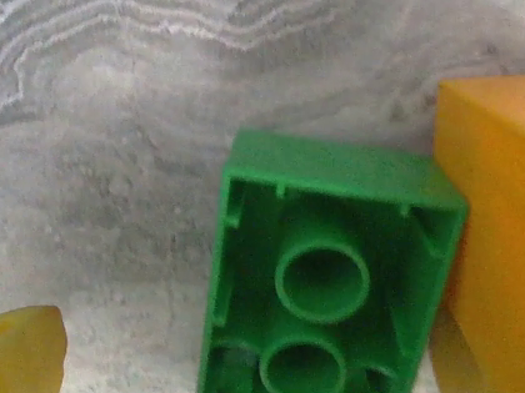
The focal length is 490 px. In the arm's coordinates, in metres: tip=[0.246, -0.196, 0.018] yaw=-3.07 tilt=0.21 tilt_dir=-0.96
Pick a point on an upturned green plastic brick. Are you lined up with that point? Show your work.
Upturned green plastic brick: at (326, 311)
Where the gripper would land: (245, 332)
Error right in the image ≈ 0.014 m
Error up in the image ≈ 0.017 m
Image right, in the arm's axes = (cos(yaw), sin(yaw)) = (cos(-3.07), sin(-3.07)) = (-0.997, -0.072)
Image up, in the arm's axes = (-sin(yaw), cos(yaw)) = (0.072, -0.997)
Move = error right · image right + error up · image up = 0.014 · (-0.997, -0.072) + 0.017 · (0.072, -0.997) = (-0.013, -0.018) m
New position = tip + move = (0.246, -0.196) + (-0.013, -0.018) = (0.233, -0.214) m
Distance to move = √((-0.013)² + (-0.018)²) = 0.022 m
Lined up (within 0.02 m)? 0.022 ≥ 0.02, so no
